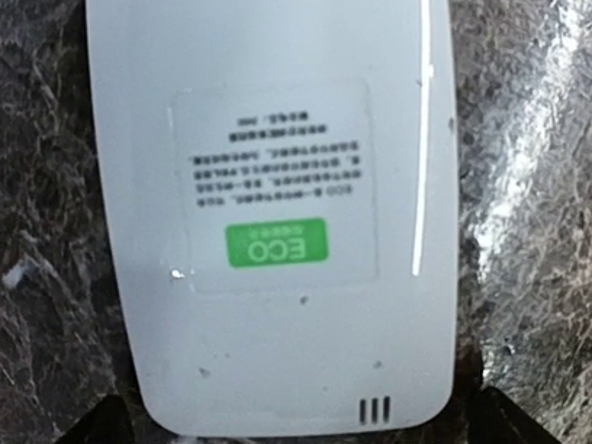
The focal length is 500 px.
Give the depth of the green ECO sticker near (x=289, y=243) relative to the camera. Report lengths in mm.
73 mm
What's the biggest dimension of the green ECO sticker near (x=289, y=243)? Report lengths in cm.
1.5 cm
